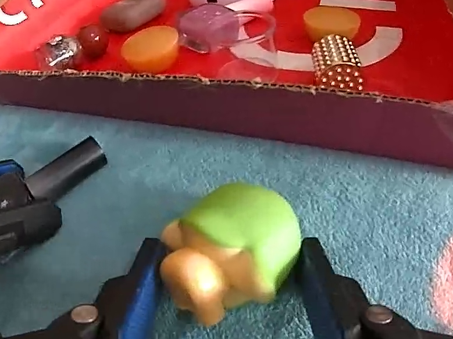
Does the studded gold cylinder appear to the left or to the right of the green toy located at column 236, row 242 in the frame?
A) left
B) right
B
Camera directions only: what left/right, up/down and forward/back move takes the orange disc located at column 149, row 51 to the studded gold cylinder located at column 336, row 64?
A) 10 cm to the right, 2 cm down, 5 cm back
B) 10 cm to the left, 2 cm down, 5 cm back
A
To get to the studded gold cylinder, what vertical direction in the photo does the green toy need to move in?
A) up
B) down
A
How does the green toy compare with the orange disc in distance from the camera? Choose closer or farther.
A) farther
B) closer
B
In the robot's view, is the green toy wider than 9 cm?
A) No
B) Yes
A
